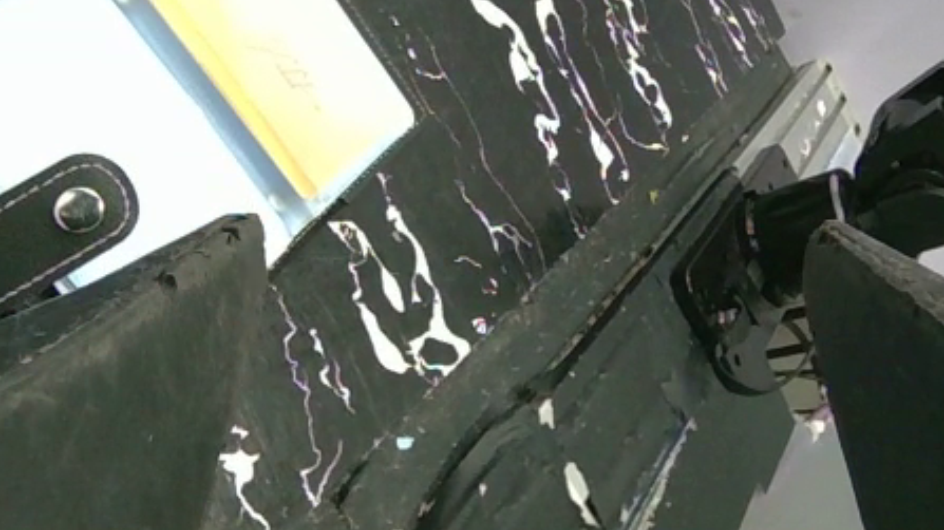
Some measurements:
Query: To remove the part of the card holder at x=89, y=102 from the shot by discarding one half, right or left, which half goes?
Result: Left
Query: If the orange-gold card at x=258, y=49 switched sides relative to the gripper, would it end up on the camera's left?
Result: No
